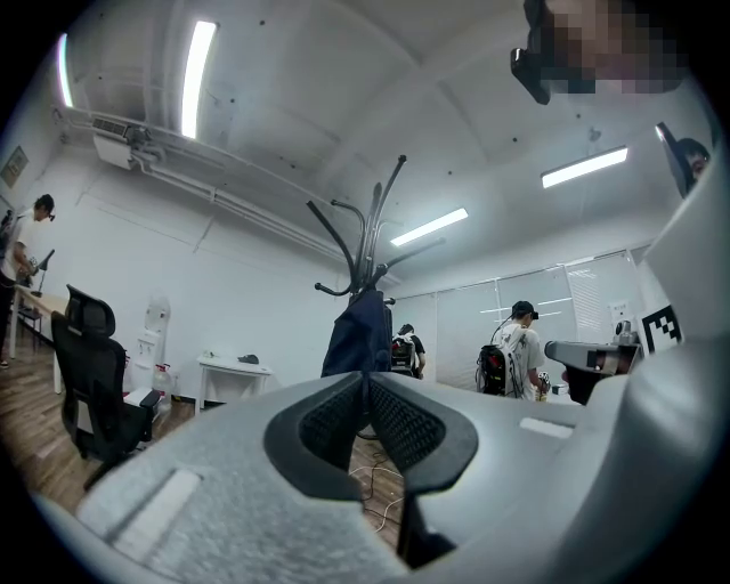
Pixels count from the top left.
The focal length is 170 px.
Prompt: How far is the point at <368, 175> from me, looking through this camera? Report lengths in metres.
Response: 2.6

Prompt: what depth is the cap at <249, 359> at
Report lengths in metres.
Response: 2.0

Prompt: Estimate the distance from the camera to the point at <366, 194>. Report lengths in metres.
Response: 3.0

